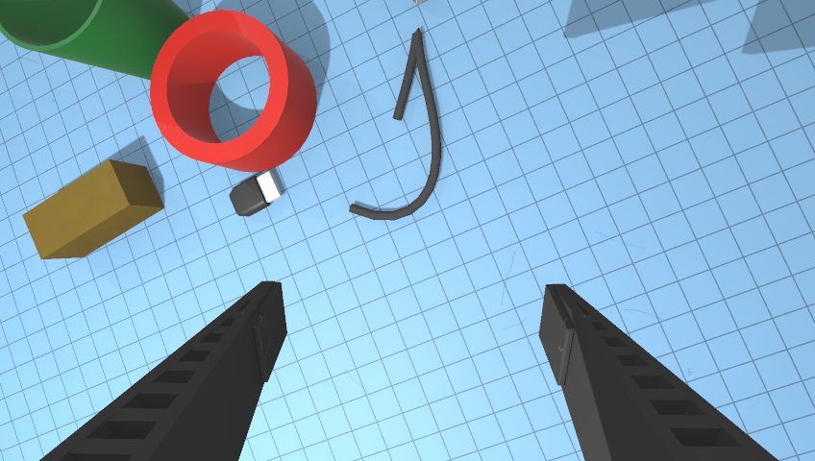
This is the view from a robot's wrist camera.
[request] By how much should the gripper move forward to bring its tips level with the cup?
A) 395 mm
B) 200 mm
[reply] B
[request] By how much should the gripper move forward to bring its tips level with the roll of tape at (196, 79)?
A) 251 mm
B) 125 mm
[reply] A
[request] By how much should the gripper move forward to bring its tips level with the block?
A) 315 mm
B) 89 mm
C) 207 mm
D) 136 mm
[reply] C
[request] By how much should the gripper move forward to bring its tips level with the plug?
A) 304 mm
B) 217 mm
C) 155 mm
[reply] B
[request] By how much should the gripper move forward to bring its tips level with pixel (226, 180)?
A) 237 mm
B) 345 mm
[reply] A
